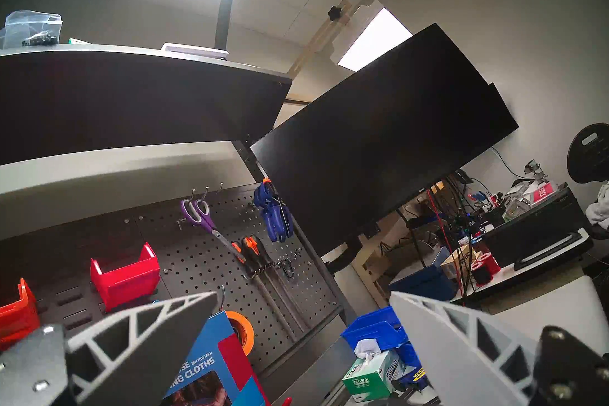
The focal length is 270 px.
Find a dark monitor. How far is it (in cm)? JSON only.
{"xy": [383, 147], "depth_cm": 66.2}
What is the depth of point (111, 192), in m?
0.739
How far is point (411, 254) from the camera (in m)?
1.241
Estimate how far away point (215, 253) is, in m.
0.714
